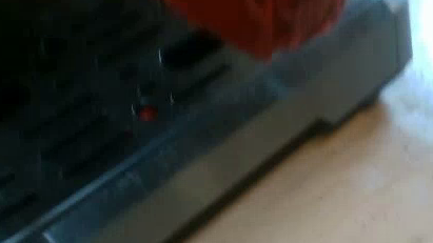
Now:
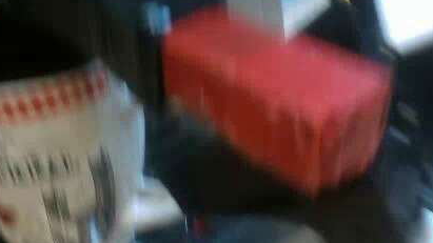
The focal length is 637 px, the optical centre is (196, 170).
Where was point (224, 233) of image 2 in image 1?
[180, 116]
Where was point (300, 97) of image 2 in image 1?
out of view
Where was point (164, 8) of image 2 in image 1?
out of view
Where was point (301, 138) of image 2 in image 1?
out of view
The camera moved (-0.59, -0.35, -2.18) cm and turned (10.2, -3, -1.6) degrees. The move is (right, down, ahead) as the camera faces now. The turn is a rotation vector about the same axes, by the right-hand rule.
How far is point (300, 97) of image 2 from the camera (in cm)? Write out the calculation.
In image 1: out of view, so can't triangulate
Depth by eye: about 11.8 cm
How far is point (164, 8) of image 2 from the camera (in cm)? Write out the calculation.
In image 1: out of view, so can't triangulate
Depth by eye: about 14.3 cm
